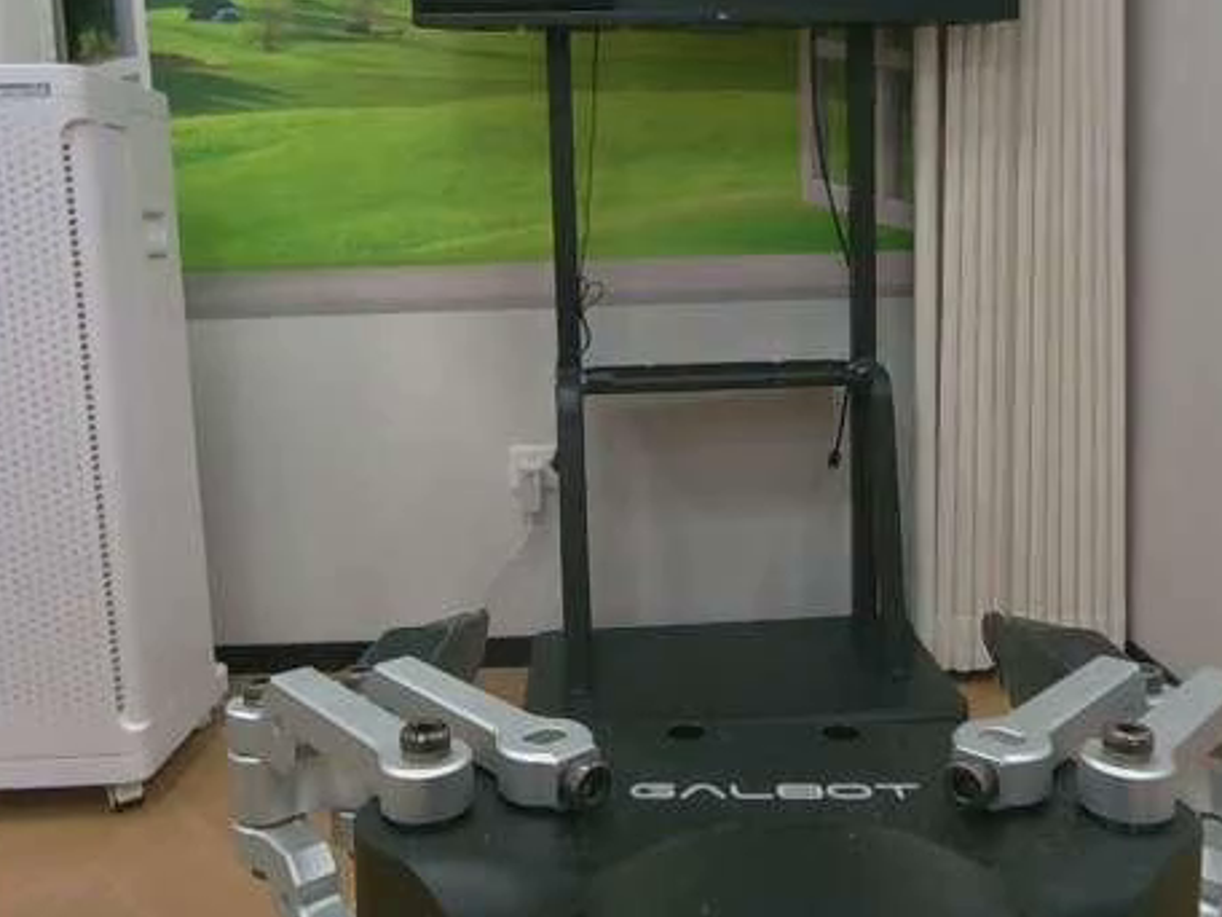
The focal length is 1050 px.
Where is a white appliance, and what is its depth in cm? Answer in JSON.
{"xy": [4, 414], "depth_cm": 141.2}
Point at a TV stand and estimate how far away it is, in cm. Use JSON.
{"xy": [740, 671], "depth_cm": 177.3}
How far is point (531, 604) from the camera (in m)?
2.022
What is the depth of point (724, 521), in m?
2.009
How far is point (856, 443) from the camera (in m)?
1.894
